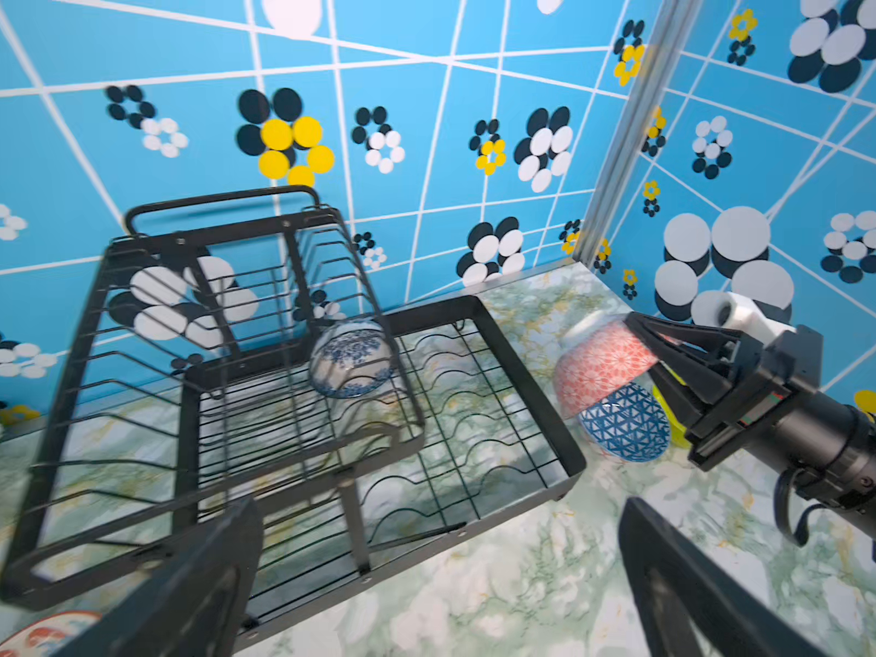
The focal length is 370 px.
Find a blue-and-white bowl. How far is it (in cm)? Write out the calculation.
Pixel: (351, 366)
Opposite edges: (309, 367), (390, 352)
Span in the image = sqrt((390 - 309)^2 + (367 - 352)^2) = 82 px
Actual span: about 9.4 cm
Depth = focal length * actual span / span in the image = 370 * 9.4 / 82 = 42.4 cm
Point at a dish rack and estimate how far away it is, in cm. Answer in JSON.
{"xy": [191, 420], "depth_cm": 46.0}
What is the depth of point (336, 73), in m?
0.417
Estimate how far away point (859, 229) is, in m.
0.425
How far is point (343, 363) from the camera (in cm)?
41.5
